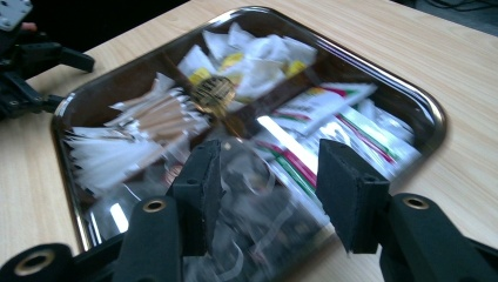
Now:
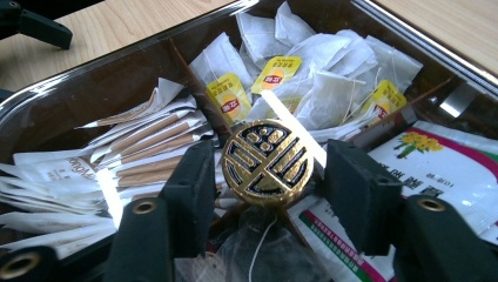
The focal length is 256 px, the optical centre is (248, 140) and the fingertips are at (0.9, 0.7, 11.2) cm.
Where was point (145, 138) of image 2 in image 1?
[152, 109]
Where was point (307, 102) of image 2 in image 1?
[246, 76]
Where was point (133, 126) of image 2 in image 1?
[144, 103]
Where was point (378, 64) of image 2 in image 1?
[291, 51]
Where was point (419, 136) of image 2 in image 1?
[317, 89]
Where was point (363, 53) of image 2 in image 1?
[279, 46]
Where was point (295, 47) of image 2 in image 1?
[242, 49]
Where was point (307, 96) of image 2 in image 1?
[246, 73]
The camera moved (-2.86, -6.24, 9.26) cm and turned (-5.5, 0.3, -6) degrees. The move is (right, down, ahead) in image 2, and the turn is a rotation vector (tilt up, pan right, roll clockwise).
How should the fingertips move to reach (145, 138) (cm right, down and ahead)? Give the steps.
In image 1: (152, 109)
Lens distortion: small
With the camera's turn undone = (152, 109) rotated by (5.5, -0.3, 6) degrees = (154, 73)
Disparity in y = 73 - 138 = -65 px
Pixels from centre = 73 - 140 = -67 px
Depth = (focal length * move down - pixels from centre * move ahead) / disparity = (256 * (-6.24) - (-67) * 9.26) / (-65) = (-1597.44 - (-620.42)) / (-65) = -977.02 / (-65) = 15.0 cm
Right of the camera = (x - centre x) * depth / focal length = (145 - 248) * 15.0 / 256 = -6.0 cm
Down from the camera = (y - centre y) * depth / focal length = (138 - 140) * 15.0 / 256 = -0.1 cm
From the fingertips = (right, down, depth) - fingertips = (-6.0, -0.1, 15.0) - (0.9, 0.7, 11.2) = (-6.9, -0.8, 3.8) cm
Would closing now pinch that exact spot? no
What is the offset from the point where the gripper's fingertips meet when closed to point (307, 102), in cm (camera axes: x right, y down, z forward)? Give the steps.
In image 1: (246, 76)
Lens distortion: small
With the camera's turn undone = (246, 76) rotated by (5.5, -0.3, 6) degrees = (253, 49)
Disparity in x = 253 - 307 = -54 px
Pixels from centre = 253 - 248 = 5 px
Depth = (focal length * move right - pixels from centre * move ahead) / disparity = (256 * (-2.86) - 5 * 9.26) / (-54) = (-732.16 - 46.3) / (-54) = -778.46 / (-54) = 14.4 cm
Right of the camera = (x - centre x) * depth / focal length = (307 - 248) * 14.4 / 256 = 3.3 cm
Down from the camera = (y - centre y) * depth / focal length = (102 - 140) * 14.4 / 256 = -2.1 cm
From the fingertips = (right, down, depth) - fingertips = (3.3, -2.1, 14.4) - (0.9, 0.7, 11.2) = (2.4, -2.8, 3.2) cm
Would closing now pinch that exact spot? no
